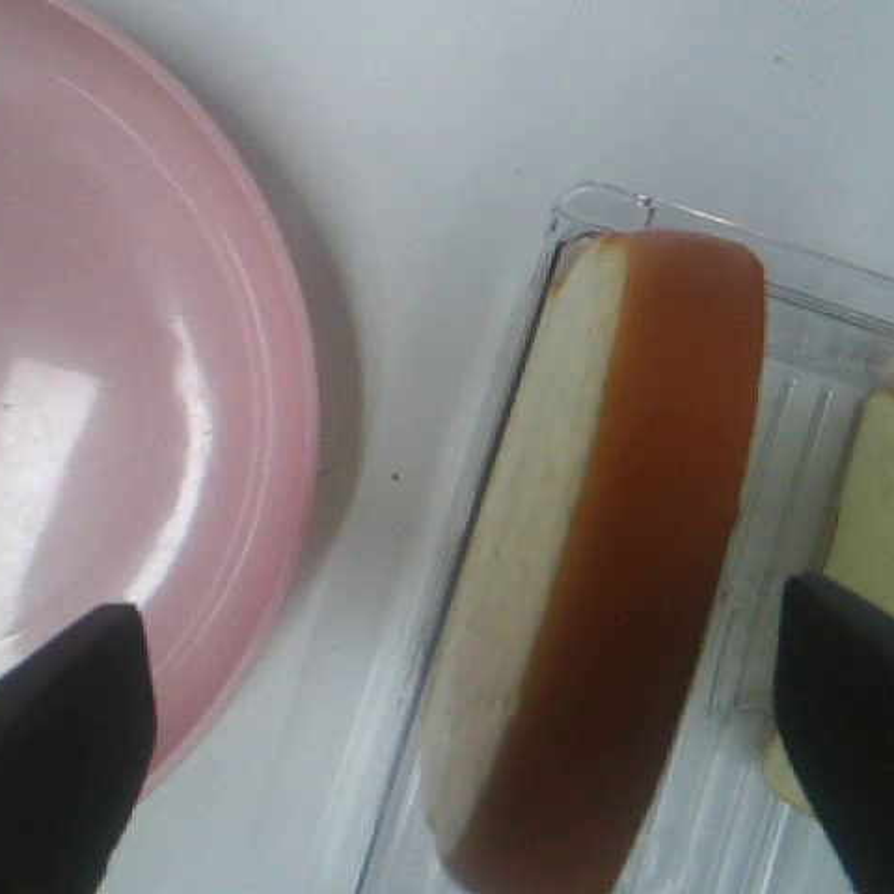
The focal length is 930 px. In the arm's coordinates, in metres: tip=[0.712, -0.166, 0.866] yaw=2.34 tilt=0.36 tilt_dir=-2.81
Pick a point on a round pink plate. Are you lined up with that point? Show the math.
Round pink plate: pixel (88, 405)
Spot straight below the gripper: (365, 519)
Offset right in the picture ≈ -0.064 m
Offset up in the picture ≈ 0.029 m
Picture right, in the arm's axes = (cos(yaw), sin(yaw)) = (cos(2.34), sin(2.34)) = (-0.696, 0.718)
Picture up, in the arm's axes = (-sin(yaw), cos(yaw)) = (-0.718, -0.696)
Move = offset right × picture right + offset up × picture up = -0.064 × (-0.696, 0.718) + 0.029 × (-0.718, -0.696) = (0.024, -0.066) m
Target = tip + move = (0.712, -0.166) + (0.024, -0.066) = (0.736, -0.232) m
Length of the move = √(0.024² + (-0.066)²) = 0.070 m
Lined up (within 0.02 m)? 0.070 ≥ 0.02, so no
